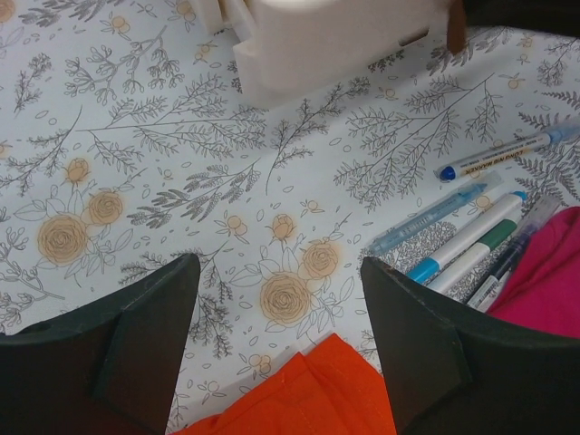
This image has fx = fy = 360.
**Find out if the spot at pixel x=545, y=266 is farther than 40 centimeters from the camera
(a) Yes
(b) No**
b

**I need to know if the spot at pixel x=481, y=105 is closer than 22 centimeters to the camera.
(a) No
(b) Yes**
a

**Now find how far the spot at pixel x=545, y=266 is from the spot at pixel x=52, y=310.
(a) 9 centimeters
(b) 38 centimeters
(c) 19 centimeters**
b

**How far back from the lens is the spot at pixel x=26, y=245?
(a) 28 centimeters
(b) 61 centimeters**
a

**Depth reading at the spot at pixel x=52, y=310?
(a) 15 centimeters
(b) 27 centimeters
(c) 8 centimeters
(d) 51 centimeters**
b

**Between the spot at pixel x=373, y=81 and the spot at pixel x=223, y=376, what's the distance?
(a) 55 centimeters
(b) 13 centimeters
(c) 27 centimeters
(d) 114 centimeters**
c

